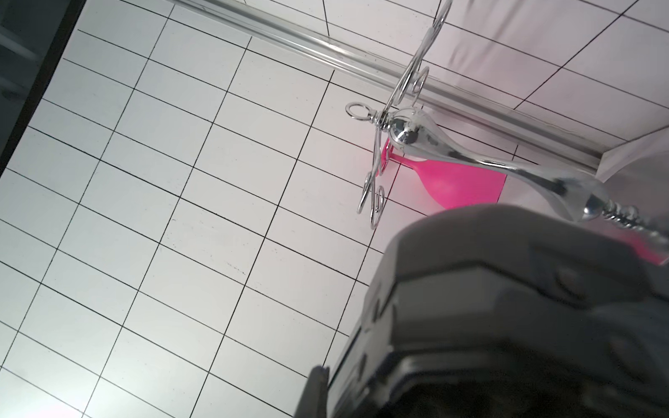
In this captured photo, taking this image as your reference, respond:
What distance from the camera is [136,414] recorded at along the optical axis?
46.6 cm

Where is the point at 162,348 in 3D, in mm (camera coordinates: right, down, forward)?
(-282, 216, 473)

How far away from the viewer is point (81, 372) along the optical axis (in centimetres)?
48.0

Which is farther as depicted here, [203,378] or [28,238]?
[28,238]

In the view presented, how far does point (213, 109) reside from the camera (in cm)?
50.1

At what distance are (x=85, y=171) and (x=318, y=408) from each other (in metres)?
0.62

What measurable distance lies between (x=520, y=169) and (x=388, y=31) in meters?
0.25

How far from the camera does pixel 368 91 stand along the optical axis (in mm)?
479

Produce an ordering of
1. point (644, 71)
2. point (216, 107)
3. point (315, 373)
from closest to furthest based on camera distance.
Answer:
point (315, 373)
point (644, 71)
point (216, 107)

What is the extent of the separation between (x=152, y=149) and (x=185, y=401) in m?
0.40

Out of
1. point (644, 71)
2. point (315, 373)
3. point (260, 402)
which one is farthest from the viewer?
point (260, 402)

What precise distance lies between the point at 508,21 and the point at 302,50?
31.0cm

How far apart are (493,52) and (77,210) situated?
0.68m

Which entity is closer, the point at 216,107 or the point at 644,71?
the point at 644,71

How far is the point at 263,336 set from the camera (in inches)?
18.17

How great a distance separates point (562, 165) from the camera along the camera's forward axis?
0.42 meters

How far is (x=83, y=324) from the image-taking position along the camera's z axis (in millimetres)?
487

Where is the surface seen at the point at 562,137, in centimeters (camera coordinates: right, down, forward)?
(34.3, -10.0, 41.0)

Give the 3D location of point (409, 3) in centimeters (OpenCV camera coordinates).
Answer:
(9.0, -22.9, 33.7)

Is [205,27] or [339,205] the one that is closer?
[339,205]

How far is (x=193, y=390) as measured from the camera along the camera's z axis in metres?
0.46

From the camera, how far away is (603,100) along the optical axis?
0.33 metres

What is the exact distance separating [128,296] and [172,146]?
0.808 feet
